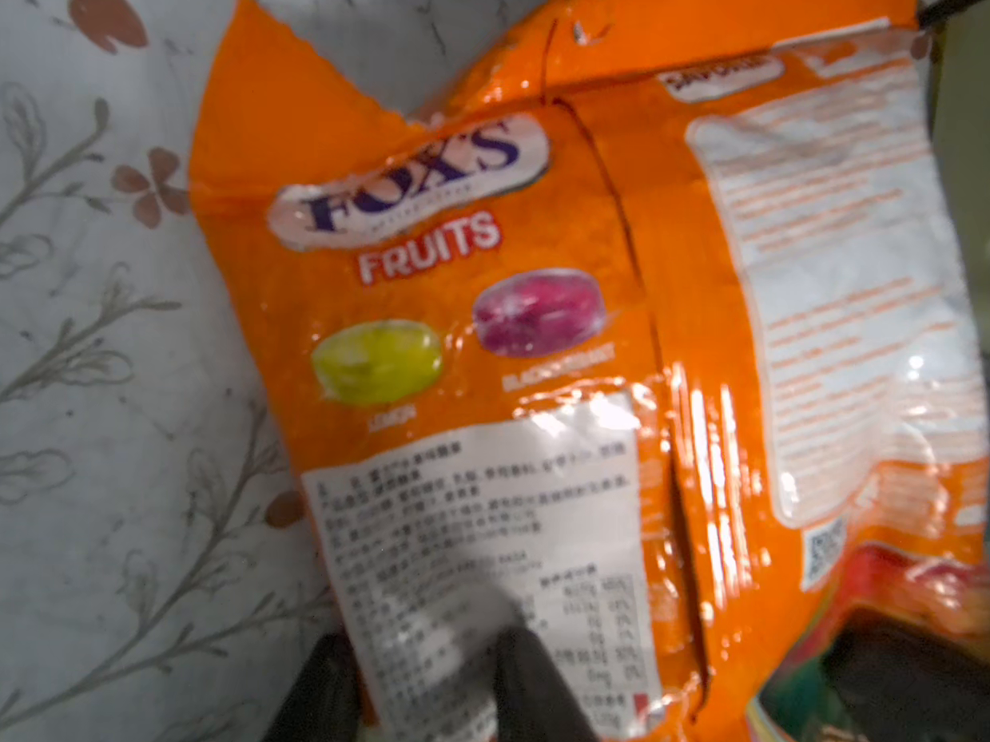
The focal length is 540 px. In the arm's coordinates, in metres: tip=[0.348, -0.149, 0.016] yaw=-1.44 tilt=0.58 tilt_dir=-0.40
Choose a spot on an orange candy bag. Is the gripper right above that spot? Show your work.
Orange candy bag: pixel (604, 304)
Going straight down, the gripper lands at: (420, 658)
Offset right in the image ≈ 0.018 m
Offset up in the image ≈ 0.056 m
Image right, in the arm's axes = (cos(yaw), sin(yaw)) = (cos(-1.44), sin(-1.44)) = (0.130, -0.991)
Image up, in the arm's axes = (-sin(yaw), cos(yaw)) = (0.991, 0.130)
Move = offset right × image right + offset up × image up = 0.018 × (0.130, -0.991) + 0.056 × (0.991, 0.130) = (0.058, -0.011) m
Goal = tip + move = (0.348, -0.149) + (0.058, -0.011) = (0.406, -0.160) m
Distance to move = √(0.058² + (-0.011)²) = 0.059 m
Lined up (within 0.02 m)? 0.059 ≥ 0.02, so no
